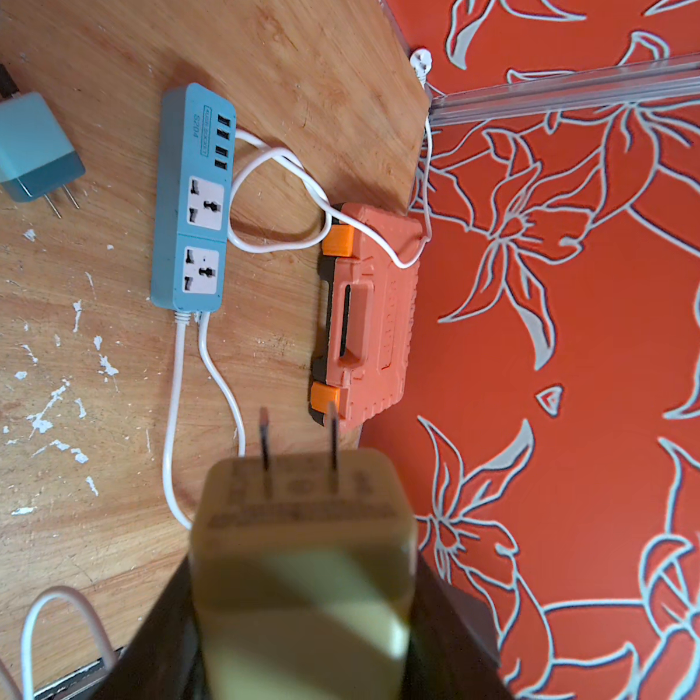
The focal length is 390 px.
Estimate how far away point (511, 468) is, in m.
0.603
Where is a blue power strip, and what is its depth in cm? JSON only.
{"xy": [196, 115], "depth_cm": 29.1}
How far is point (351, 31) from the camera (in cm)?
47.4
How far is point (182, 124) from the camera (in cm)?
28.6
